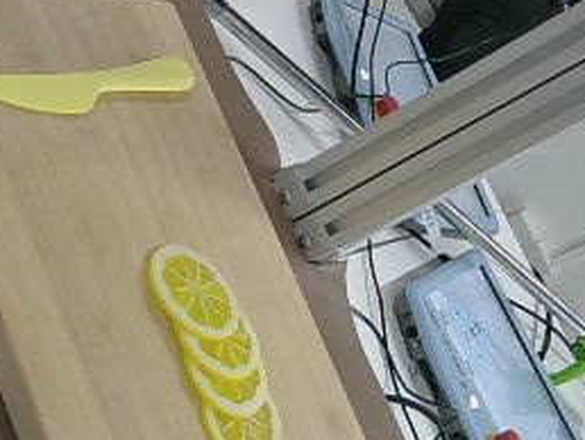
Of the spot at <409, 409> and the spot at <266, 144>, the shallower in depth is the spot at <266, 144>.
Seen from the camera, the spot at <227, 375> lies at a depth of 53.4 cm.
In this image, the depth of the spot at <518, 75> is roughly 61.2 cm.
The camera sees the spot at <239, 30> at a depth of 96.1 cm.
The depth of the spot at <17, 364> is 44.8 cm.
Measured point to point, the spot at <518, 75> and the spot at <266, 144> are 18.5 cm apart.
